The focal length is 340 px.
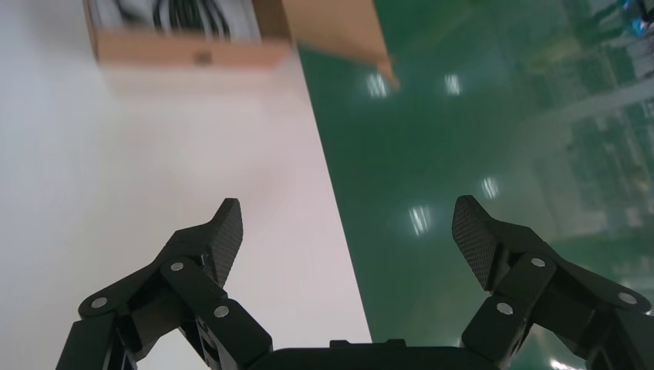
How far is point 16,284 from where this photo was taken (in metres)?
0.235

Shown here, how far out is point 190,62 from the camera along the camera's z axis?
1.086 feet

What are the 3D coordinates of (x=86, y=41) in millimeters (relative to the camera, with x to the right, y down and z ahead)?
(-215, -131, 295)

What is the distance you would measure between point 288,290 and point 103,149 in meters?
0.217

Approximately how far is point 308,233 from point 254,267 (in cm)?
7.6

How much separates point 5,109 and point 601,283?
0.370 meters

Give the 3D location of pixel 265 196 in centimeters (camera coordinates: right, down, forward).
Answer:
(-6.9, 0.8, 36.5)

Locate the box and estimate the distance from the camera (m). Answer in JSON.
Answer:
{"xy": [193, 55], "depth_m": 0.323}

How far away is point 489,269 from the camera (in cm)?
11.9

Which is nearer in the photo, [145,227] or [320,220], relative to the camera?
[145,227]

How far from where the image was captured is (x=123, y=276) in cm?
27.3

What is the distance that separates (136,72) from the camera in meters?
0.314

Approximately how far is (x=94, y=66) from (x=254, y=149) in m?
0.161

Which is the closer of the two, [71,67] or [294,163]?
[71,67]

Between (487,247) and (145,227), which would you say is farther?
(145,227)

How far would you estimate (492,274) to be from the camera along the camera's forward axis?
0.391 feet

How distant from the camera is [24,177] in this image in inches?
9.88

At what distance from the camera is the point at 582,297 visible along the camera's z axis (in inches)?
3.61
